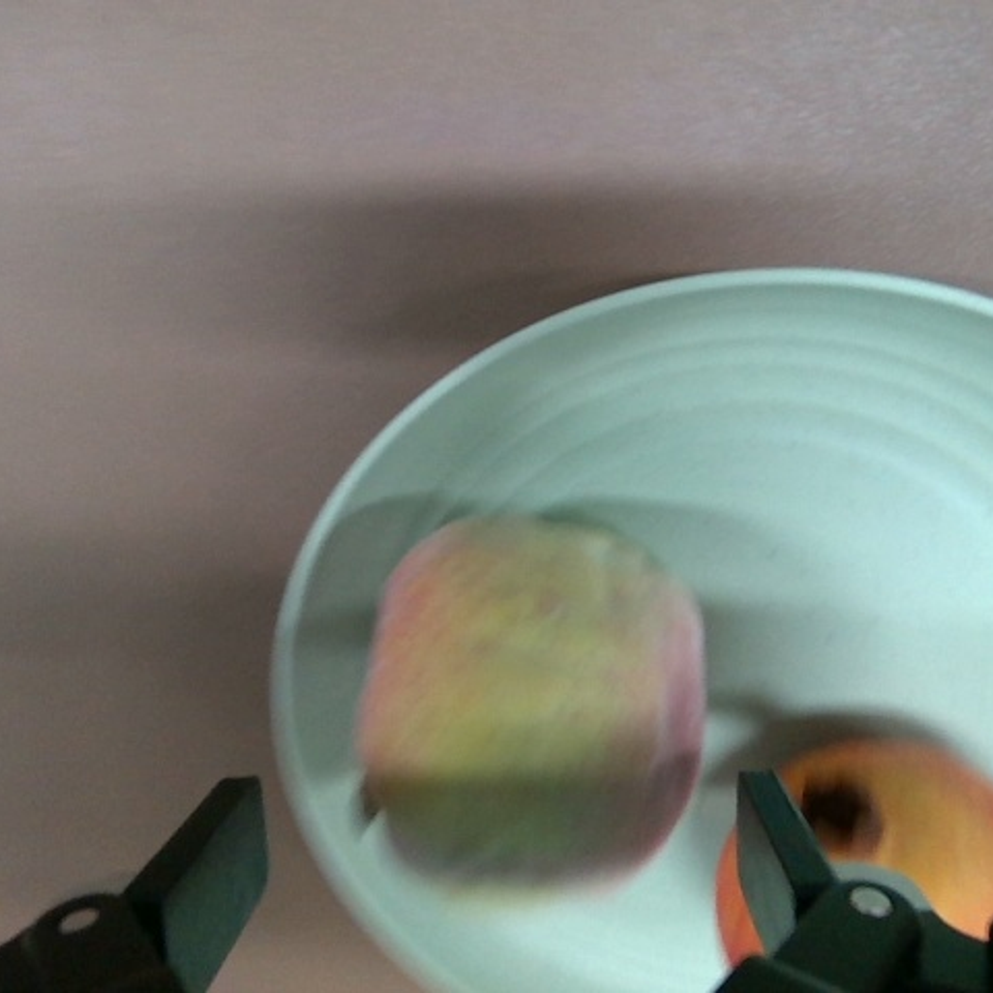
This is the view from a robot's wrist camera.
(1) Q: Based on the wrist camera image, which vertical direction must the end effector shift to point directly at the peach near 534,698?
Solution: up
